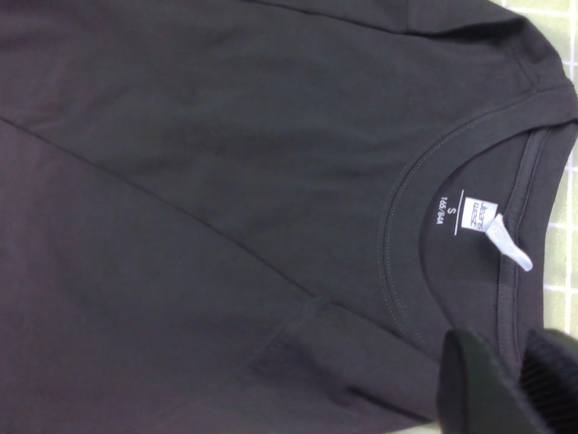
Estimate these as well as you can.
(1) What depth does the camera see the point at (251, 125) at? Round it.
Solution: The depth is 15 inches.
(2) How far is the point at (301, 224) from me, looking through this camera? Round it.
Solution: It's 14 inches away.
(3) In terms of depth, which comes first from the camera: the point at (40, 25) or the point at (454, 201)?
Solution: The point at (454, 201), I think.
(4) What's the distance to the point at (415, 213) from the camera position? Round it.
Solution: Its depth is about 14 inches.
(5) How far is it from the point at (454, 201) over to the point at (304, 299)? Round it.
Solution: Just about 4 inches.
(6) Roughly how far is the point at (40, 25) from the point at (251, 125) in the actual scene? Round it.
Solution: 7 inches or so.
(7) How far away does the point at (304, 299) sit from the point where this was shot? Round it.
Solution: Maybe 13 inches.
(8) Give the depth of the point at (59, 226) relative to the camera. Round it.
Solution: The camera is 14 inches from the point at (59, 226).
